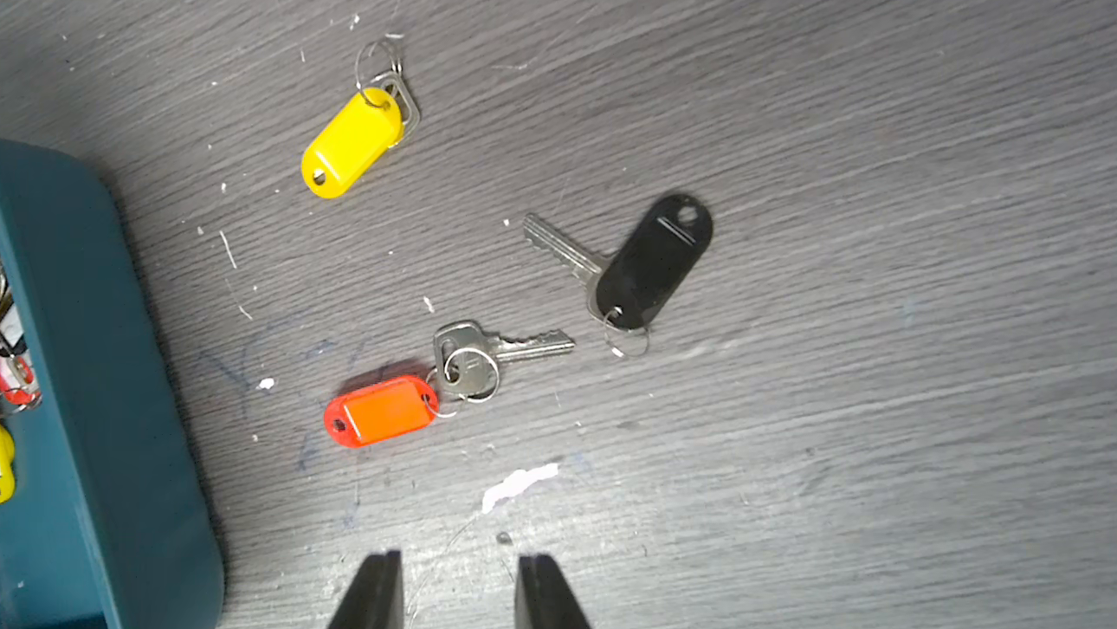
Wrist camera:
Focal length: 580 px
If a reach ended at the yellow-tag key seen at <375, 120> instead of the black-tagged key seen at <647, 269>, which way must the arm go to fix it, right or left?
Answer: Right.
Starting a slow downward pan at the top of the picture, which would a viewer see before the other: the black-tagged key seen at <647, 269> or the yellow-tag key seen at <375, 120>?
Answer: The yellow-tag key.
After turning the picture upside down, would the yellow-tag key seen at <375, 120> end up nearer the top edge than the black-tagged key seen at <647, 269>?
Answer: No.
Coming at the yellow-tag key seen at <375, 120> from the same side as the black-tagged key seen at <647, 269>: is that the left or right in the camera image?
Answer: Right.
